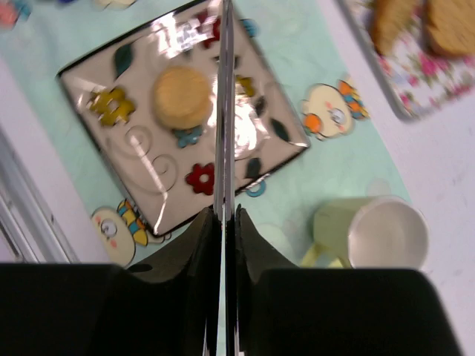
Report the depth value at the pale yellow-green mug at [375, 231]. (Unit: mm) Roughly 259 millimeters from the viewpoint.
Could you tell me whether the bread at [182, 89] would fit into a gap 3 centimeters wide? no
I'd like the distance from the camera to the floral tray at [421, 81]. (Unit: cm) It's 38.2 centimeters away.
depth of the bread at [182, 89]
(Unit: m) It's about 0.299 meters away.
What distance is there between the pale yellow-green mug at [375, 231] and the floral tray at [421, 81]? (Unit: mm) Straight line: 248 millimeters.
